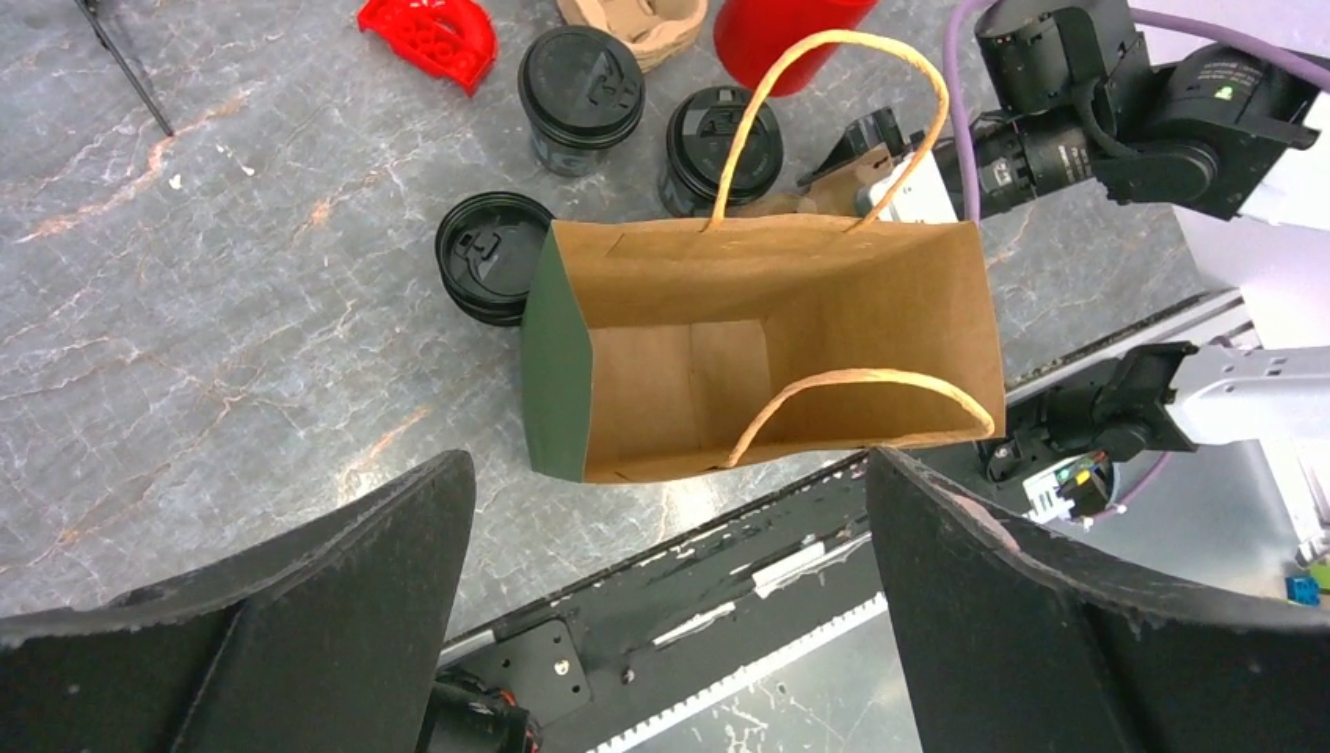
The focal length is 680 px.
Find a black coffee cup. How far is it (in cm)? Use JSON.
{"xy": [704, 121], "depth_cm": 49.1}
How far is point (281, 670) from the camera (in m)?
0.076
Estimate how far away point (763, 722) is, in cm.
55.3
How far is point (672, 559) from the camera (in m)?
0.550
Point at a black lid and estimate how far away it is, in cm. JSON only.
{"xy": [496, 226], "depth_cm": 50.6}
